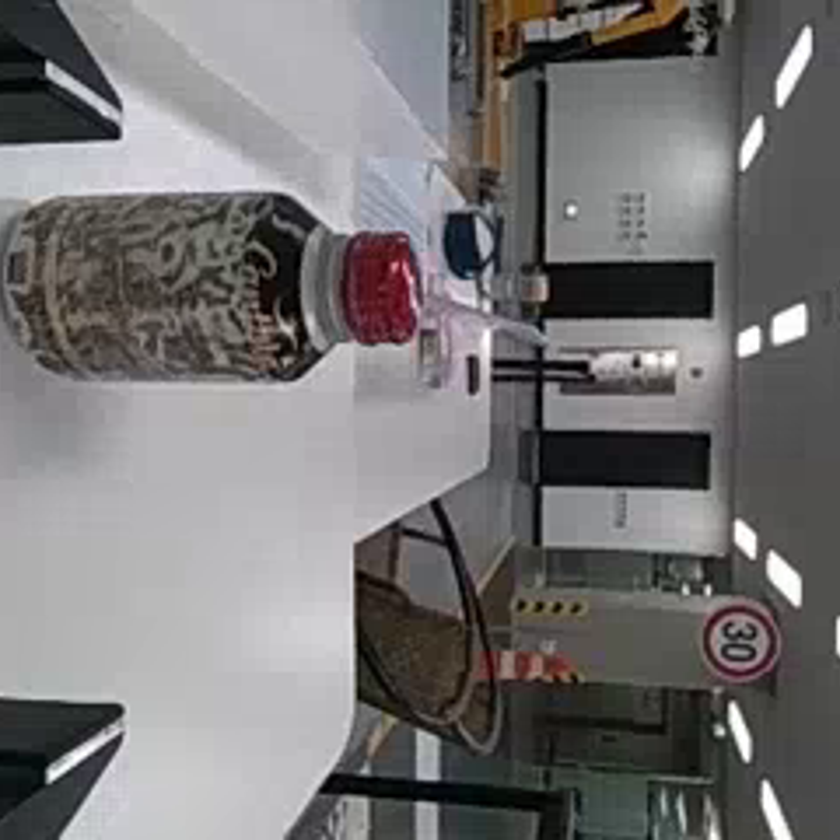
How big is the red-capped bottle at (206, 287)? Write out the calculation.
Actual size ≈ 13.3 cm
Edge pixels: (5, 287), (418, 287)
Size in pixels = 418 - 5 = 413 px
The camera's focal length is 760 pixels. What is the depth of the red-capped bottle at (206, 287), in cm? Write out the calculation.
Depth = focal length · actual size / size in pixels = 760 · 13.3 / 413 = 24.5 cm
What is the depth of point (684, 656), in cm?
612.2
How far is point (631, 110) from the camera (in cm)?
885.2
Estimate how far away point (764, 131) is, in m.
7.797
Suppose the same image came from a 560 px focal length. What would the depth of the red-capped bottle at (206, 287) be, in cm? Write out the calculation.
Depth = focal length · actual size / size in pixels = 560 · 13.3 / 413 = 18.0 cm
